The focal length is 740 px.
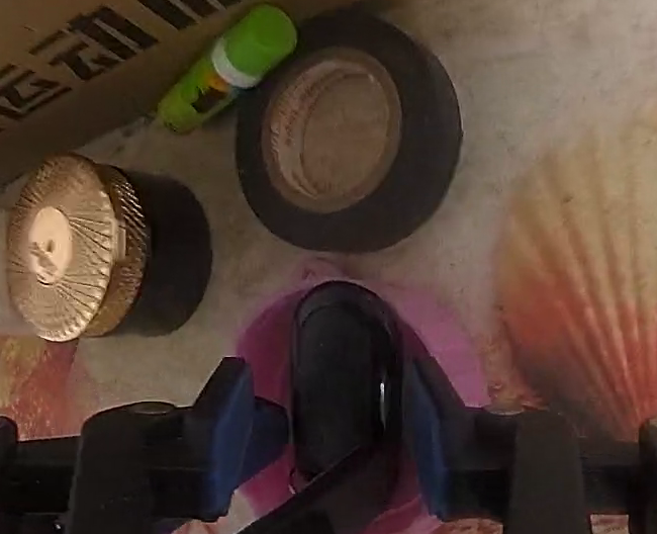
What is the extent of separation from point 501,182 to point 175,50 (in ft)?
0.327

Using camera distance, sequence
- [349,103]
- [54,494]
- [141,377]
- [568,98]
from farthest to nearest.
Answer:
[141,377]
[349,103]
[568,98]
[54,494]

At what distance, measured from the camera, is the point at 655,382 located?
16.0 centimetres

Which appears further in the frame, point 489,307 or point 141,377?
point 141,377

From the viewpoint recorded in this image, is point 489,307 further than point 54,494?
Yes

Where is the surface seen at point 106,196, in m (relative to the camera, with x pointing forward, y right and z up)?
(0.203, -0.061, 0.019)

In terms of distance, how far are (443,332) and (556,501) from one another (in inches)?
4.51

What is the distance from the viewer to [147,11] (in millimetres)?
182

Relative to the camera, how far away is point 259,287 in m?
0.224

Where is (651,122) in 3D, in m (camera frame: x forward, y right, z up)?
(0.163, 0.076, 0.032)

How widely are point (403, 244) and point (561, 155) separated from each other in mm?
48

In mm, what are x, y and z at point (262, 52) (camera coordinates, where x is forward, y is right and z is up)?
(188, -17, 55)

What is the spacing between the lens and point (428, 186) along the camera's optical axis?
0.185m

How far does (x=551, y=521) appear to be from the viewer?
0.233ft

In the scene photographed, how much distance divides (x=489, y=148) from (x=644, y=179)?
1.60 inches

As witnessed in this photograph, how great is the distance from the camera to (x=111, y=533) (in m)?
0.068

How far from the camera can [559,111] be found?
6.92 inches

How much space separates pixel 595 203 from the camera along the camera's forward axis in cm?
17.0

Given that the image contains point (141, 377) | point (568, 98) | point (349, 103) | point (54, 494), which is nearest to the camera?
point (54, 494)

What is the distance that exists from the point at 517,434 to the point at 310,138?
0.422ft

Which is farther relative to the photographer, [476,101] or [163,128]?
[163,128]

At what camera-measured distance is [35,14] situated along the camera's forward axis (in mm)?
172

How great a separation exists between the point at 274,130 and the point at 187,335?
74mm
